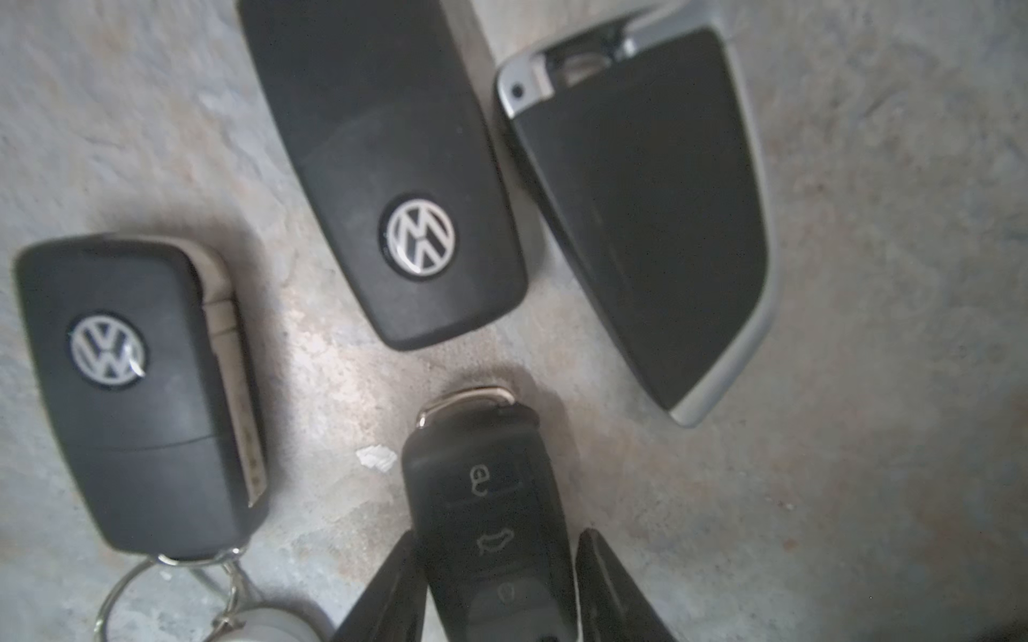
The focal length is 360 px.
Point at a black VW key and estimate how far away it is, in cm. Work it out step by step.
Position in the image: (401, 182)
Edge pixels: (302, 185), (483, 117)
Size in the image = sqrt((483 - 302)^2 + (185 - 117)^2) = 193 px
Real size ≈ 3.6 cm
Depth = focal length * real size / size in the image = 360 * 3.6 / 193 = 6.7 cm
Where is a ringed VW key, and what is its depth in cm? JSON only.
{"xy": [138, 390], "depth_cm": 7.4}
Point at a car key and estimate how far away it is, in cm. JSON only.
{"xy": [488, 510], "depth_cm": 8.2}
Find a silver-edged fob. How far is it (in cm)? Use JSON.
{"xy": [650, 223], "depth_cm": 7.2}
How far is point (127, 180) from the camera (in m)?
0.079
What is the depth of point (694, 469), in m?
0.101
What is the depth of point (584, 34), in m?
0.066
